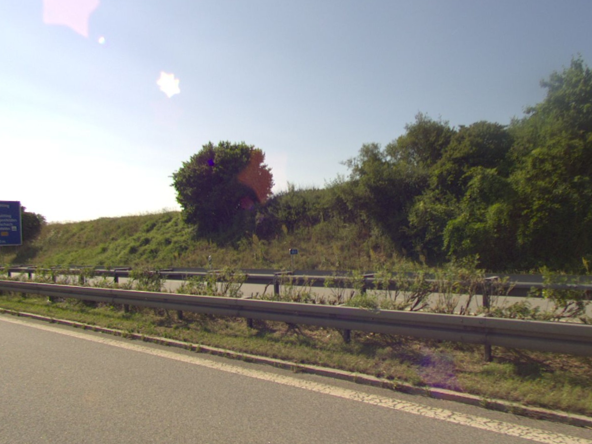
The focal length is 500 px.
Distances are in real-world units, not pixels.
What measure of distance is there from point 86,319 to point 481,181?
17.5 m

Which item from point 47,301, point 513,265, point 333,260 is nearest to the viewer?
point 47,301

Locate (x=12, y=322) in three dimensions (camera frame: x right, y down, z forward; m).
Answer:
(-6.92, 2.38, 11.93)

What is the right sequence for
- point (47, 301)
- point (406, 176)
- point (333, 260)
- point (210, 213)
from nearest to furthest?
point (47, 301), point (406, 176), point (333, 260), point (210, 213)

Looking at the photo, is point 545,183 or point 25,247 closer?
point 545,183

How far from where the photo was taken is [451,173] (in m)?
23.9

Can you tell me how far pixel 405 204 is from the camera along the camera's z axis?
26.2 metres

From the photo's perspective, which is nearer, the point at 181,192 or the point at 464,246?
the point at 464,246

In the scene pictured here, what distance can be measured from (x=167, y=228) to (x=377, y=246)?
24.7 metres

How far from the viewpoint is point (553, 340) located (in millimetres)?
4981

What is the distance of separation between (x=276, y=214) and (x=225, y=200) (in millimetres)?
5556

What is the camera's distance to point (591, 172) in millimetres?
20867

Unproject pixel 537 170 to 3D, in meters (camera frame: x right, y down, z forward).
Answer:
(10.76, -2.22, 22.46)

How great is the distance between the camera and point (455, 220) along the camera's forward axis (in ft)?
75.1

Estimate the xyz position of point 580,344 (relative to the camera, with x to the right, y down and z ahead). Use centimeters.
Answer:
(275, 115, 479)

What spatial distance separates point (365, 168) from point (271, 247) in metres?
7.78

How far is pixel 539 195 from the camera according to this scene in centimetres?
2104

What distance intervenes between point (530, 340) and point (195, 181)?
119ft

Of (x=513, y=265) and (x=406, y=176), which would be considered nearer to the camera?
(x=513, y=265)

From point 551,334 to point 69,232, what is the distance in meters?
65.4

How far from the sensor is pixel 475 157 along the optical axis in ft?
77.9

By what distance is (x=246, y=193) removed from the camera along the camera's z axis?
126 ft

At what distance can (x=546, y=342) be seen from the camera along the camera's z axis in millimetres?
4974
